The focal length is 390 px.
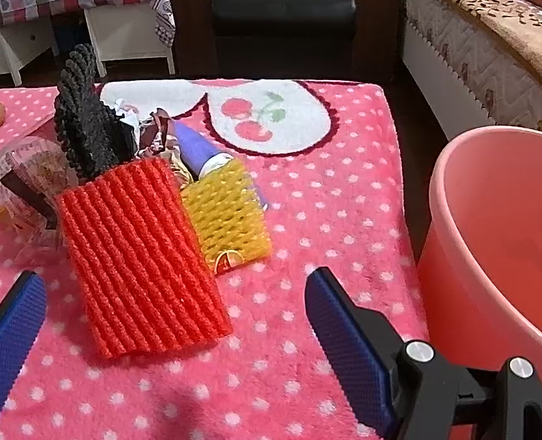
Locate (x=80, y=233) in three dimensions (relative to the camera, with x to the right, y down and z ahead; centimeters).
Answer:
(-8.8, 0.8, 16.8)

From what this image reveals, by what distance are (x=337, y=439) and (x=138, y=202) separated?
0.141 metres

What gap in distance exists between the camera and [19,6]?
1293mm

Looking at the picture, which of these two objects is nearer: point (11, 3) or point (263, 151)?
point (263, 151)

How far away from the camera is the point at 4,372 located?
7.4 cm

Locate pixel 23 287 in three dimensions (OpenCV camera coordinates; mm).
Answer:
(-67, 21, 93)

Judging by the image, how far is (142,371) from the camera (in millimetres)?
173

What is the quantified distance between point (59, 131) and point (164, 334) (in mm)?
114

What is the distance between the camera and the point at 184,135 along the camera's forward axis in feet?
0.848

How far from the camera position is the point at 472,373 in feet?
0.270

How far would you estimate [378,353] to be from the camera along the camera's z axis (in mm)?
83

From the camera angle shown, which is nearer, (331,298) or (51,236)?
(331,298)

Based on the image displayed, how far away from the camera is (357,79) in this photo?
57.30 inches

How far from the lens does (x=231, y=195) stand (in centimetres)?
20.9

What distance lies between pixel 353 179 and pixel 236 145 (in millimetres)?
101

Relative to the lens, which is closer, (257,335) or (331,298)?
(331,298)

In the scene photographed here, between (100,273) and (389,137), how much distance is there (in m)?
0.270

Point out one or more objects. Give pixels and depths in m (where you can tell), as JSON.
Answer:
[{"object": "purple tube", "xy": [200, 150], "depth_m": 0.255}, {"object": "red-orange ribbed foam fruit sleeve", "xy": [143, 268], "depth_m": 0.170}, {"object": "yellow foam mesh sleeve", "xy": [229, 217]}]
